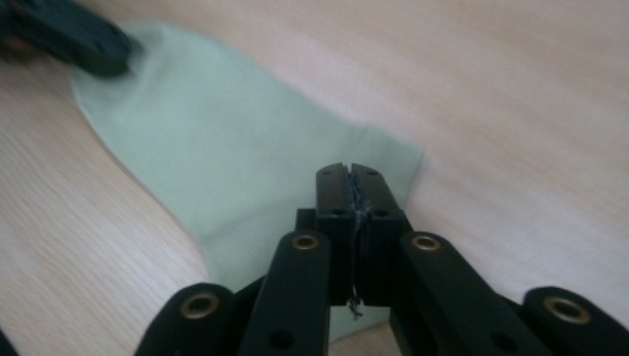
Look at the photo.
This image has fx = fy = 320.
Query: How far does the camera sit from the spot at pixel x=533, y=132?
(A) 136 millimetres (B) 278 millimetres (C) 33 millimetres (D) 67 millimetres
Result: A
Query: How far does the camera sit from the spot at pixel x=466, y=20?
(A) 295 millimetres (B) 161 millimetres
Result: B
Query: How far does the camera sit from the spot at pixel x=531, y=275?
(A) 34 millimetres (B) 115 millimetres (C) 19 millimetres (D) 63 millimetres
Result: B
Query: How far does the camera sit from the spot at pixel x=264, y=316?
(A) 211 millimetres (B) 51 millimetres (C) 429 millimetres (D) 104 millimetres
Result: B
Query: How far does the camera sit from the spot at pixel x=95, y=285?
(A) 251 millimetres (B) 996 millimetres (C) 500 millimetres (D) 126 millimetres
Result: D
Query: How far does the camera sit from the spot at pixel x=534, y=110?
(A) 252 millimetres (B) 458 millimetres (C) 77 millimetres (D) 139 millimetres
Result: D
